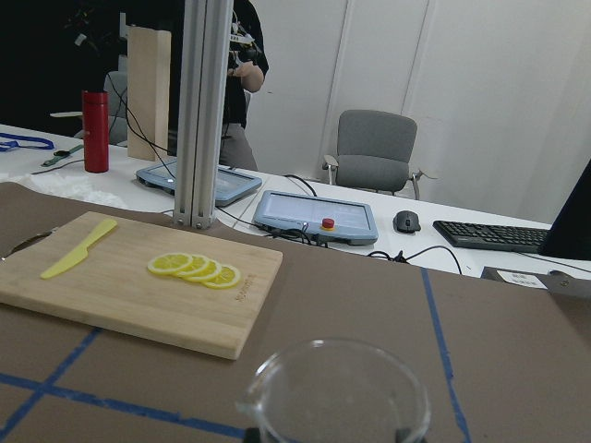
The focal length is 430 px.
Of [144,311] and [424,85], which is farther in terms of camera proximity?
[424,85]

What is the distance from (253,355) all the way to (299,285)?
0.543 ft

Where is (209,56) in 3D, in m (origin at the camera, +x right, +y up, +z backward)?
(-0.127, 0.238, -0.621)

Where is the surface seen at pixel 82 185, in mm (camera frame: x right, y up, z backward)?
(-534, 85, -1065)

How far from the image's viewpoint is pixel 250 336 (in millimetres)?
501

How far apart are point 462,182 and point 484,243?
1.605 meters

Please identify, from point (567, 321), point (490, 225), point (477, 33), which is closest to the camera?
point (567, 321)

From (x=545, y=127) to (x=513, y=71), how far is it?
1.225 ft

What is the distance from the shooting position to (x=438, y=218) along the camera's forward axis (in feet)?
4.142

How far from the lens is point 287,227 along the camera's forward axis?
97.8cm

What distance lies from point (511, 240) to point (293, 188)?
62.0 cm

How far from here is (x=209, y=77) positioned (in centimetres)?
63.2

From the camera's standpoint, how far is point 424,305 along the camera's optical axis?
620mm

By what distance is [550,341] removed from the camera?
0.583 metres

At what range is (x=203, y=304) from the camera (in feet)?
1.690

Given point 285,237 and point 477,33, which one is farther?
point 477,33

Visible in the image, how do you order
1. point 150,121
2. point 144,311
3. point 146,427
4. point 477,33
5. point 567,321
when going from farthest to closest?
point 477,33, point 150,121, point 567,321, point 144,311, point 146,427

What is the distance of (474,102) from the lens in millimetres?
2416

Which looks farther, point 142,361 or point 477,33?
point 477,33

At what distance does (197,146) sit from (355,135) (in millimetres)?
1759

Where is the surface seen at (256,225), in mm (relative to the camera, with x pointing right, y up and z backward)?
(-96, -13, -1016)

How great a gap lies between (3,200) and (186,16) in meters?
0.450

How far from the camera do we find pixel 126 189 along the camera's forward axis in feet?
3.662
